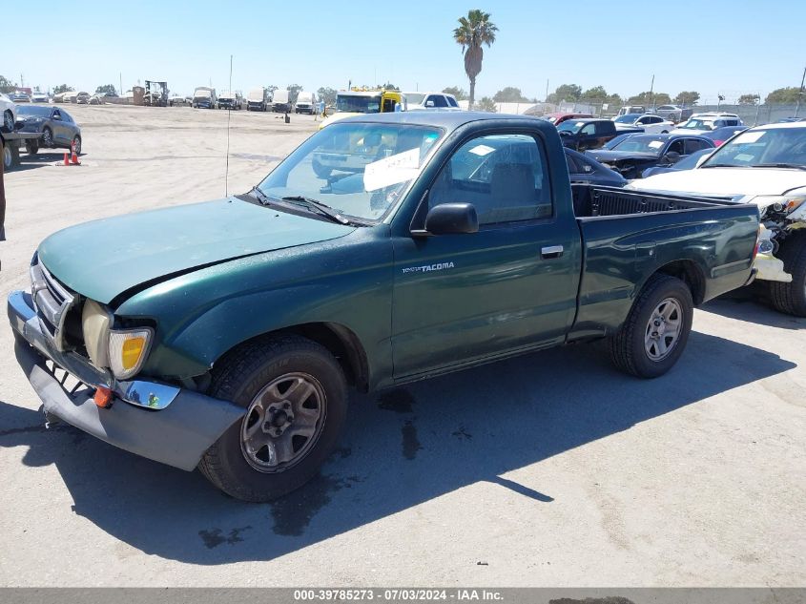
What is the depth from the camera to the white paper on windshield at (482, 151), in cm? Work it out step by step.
Opposite edges: (469, 150), (495, 150)
True span parallel to the image plane ≈ 15.6 cm
Apparent span = 495 − 469 = 26 px
Focal length ≈ 680 px
Distance = focal length × true span / apparent span = 680 × 15.6 / 26 = 408.0 cm
